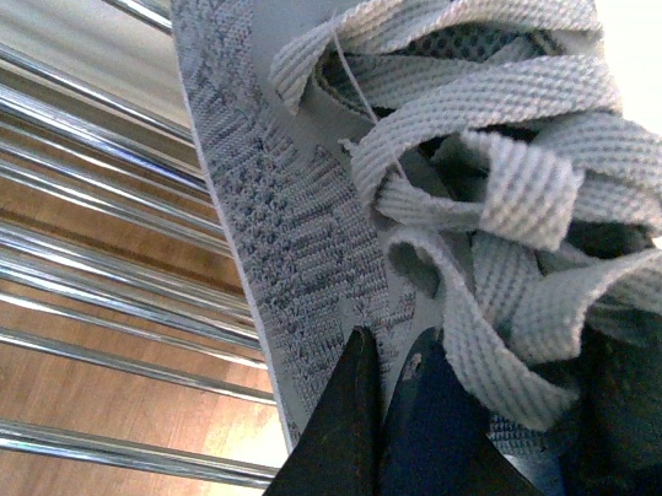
Of the spot at [495, 108] and the spot at [308, 152], the one with the larger depth is the spot at [308, 152].
By my estimate, the spot at [323, 33] is 67 millimetres from the camera.
As the crow flies, the spot at [495, 108] to the spot at [308, 152] is 47 millimetres.
